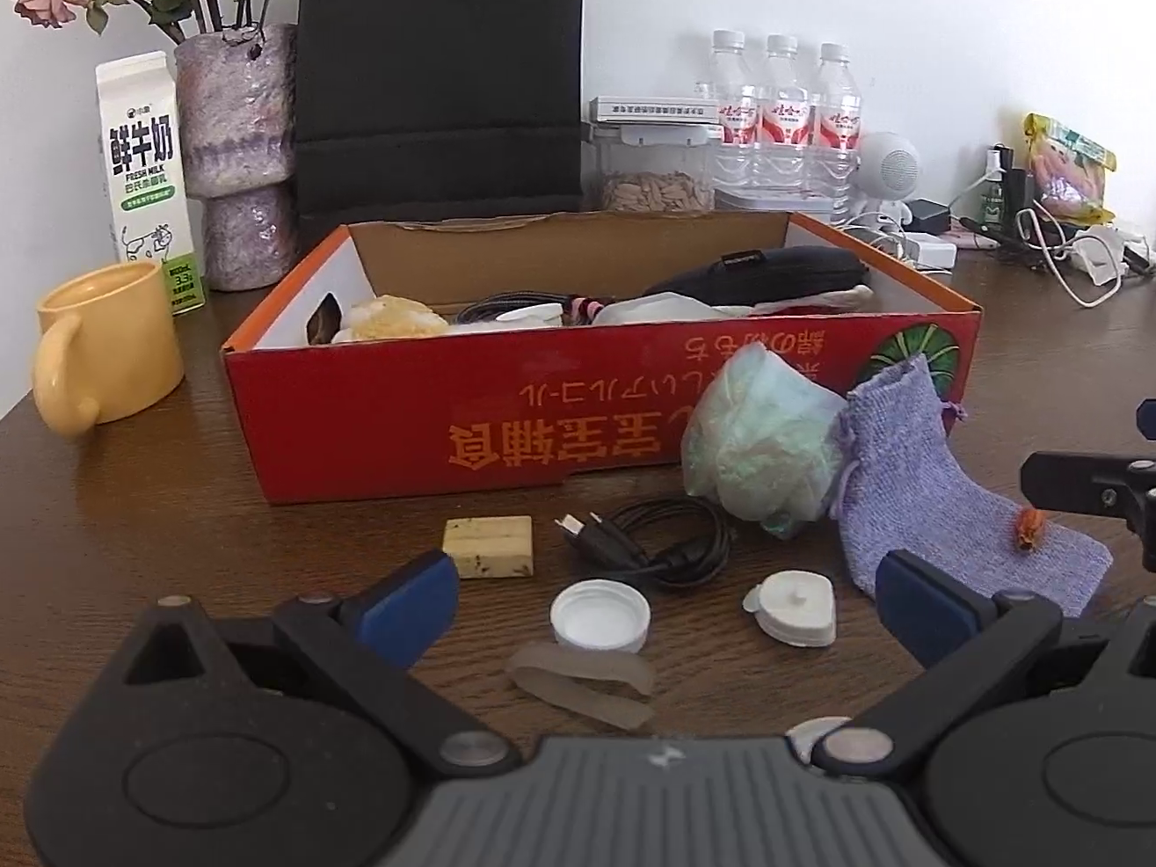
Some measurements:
1. what is distance of the black paper bag at column 439, row 40 to the camera
a. 27 cm b. 47 cm c. 82 cm
b
2. Camera-to-white cap at column 595, row 615 range?
a. 13 cm b. 19 cm
b
3. Of the yellow mug at column 107, row 360 and the milk carton at column 136, row 162, which is a longer way from the camera?
a. the yellow mug b. the milk carton
b
4. Camera distance of the box at column 541, row 404?
a. 11 cm b. 24 cm c. 17 cm d. 8 cm
b
